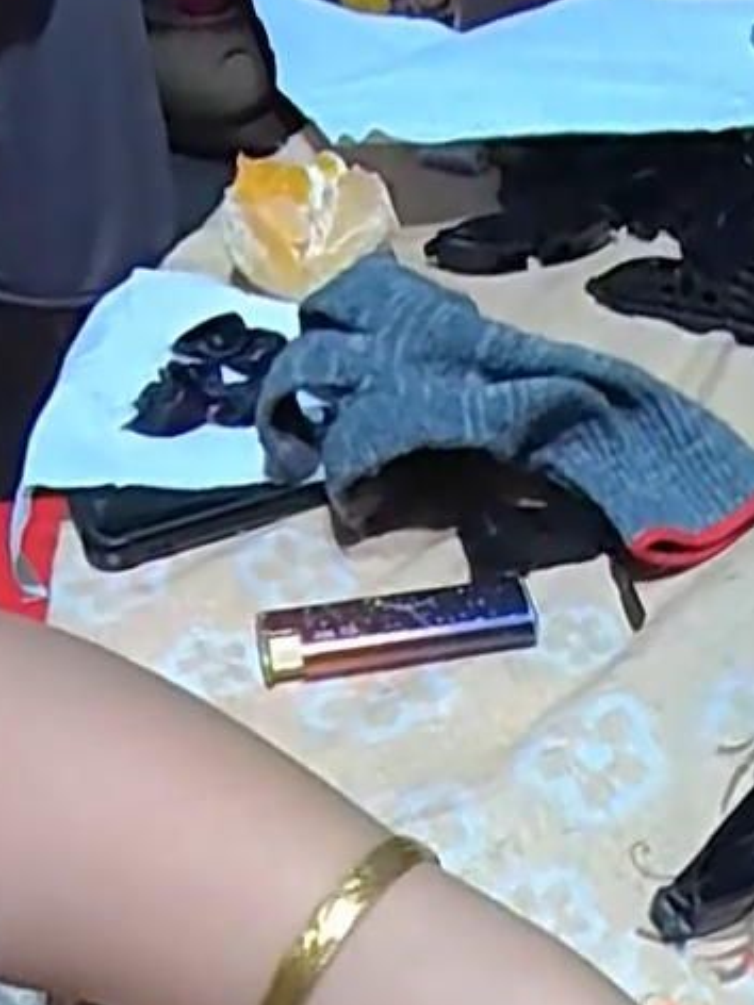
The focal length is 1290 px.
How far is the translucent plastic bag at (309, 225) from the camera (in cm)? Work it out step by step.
Edges: (222, 225), (399, 225)
True size ≈ 6.9 cm
Size in pixels = 399 − 222 = 177 px
Distance = focal length × true size / size in pixels = 1290 × 6.9 / 177 = 50.3 cm
